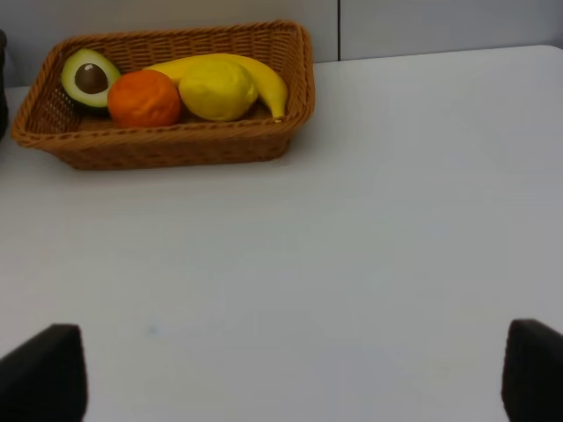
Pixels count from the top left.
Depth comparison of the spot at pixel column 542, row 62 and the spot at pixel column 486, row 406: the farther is the spot at pixel column 542, row 62.
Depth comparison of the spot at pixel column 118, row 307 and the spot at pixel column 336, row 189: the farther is the spot at pixel column 336, row 189.
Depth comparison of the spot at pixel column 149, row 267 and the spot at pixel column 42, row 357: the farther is the spot at pixel column 149, row 267.
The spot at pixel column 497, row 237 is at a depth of 46.3 cm.
